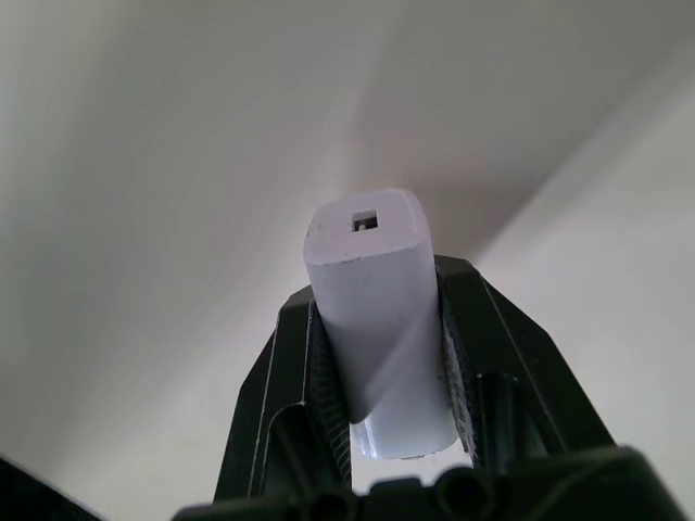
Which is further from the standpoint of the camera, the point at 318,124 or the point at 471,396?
the point at 318,124

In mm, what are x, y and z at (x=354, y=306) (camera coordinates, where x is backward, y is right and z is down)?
(-72, 2, 8)

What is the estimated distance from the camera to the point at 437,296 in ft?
0.246

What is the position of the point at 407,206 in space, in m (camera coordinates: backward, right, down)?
(-0.081, 0.013, -0.010)

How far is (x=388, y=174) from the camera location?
107mm

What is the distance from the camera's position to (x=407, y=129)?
0.101 metres

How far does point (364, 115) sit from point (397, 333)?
0.181 feet

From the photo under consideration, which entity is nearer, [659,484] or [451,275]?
[659,484]

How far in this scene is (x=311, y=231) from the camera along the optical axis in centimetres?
8.0

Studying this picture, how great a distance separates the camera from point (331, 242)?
0.075 meters

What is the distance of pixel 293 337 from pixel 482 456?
0.035 m

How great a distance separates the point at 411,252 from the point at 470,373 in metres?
0.021

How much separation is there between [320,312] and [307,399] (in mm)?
18

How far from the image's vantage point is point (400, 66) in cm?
9.5

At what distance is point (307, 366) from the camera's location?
2.56 inches

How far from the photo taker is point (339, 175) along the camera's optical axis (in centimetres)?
11.0

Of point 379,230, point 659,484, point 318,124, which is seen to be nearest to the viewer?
point 659,484
